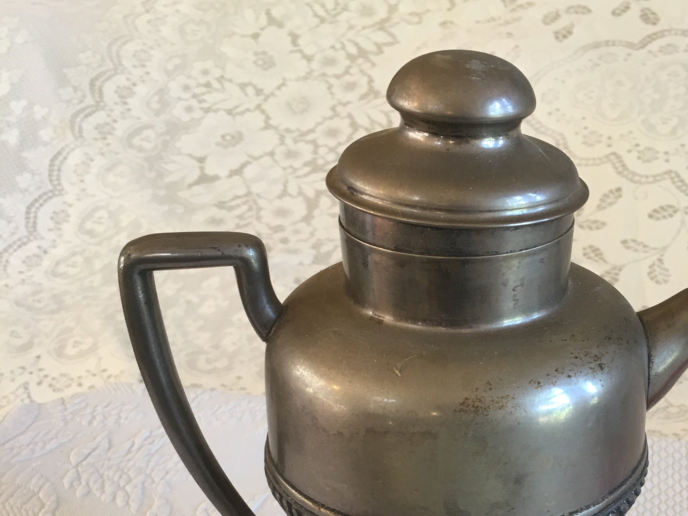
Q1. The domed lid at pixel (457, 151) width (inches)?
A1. roughly 2.9 inches

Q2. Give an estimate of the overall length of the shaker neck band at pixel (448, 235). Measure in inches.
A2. roughly 3.0 inches

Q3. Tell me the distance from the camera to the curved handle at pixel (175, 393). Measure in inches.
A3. roughly 21.6 inches

